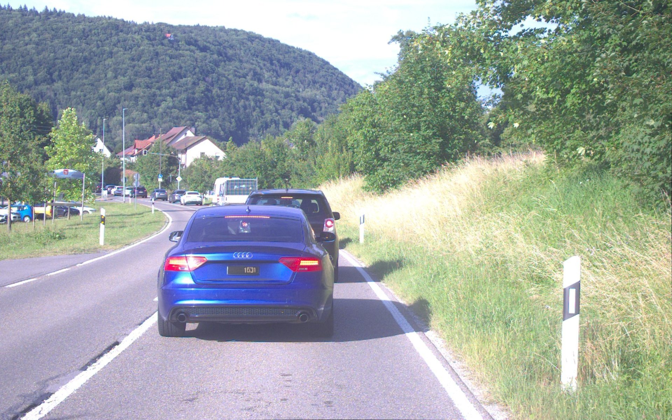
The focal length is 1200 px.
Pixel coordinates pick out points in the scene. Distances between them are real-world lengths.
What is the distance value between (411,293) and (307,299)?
666 centimetres

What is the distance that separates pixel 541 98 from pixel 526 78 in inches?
33.0

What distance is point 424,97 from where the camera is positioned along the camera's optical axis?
5633 cm

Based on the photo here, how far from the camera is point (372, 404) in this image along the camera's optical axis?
877 cm

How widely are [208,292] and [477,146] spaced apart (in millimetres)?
47189

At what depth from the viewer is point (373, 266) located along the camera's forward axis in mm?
25736

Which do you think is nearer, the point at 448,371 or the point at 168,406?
the point at 168,406

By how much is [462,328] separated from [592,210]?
452 inches

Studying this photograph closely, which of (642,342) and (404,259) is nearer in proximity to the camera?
(642,342)

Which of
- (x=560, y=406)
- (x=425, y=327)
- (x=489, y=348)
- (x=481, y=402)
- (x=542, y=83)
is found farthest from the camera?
(x=542, y=83)

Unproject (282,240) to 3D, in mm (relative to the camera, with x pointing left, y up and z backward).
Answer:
(497, -335, -11601)

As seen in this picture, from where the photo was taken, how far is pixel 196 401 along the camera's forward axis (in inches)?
342

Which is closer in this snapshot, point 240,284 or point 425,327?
point 240,284

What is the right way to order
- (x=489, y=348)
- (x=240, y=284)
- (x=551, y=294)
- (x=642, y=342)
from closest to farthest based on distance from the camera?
(x=642, y=342) < (x=489, y=348) < (x=240, y=284) < (x=551, y=294)

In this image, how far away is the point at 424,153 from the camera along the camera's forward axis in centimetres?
5673

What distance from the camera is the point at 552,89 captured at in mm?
23548

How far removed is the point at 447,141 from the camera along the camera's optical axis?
55.4m

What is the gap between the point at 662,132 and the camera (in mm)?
19120

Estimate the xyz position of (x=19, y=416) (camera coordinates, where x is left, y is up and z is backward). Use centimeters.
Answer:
(211, -141, -806)

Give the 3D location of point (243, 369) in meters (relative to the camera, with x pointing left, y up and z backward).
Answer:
(0.79, -1.41, -10.42)

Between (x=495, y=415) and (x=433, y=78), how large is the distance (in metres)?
47.8

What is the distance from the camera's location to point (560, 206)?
81.5 feet

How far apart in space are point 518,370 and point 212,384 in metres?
2.44
